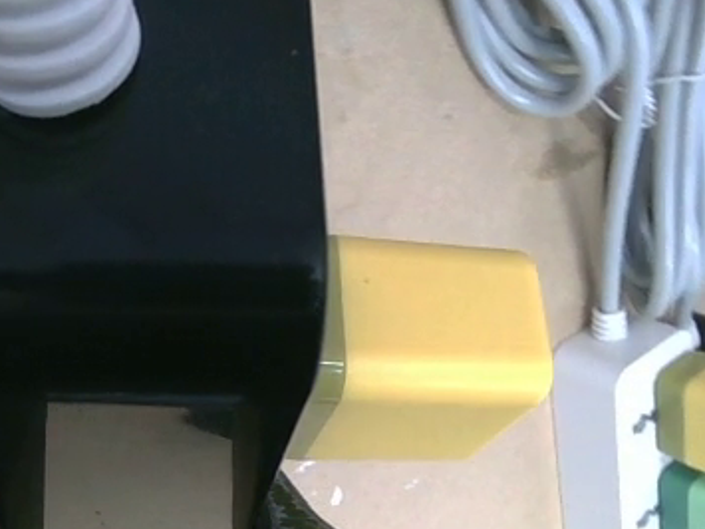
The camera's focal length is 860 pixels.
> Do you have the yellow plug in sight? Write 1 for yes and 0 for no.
1
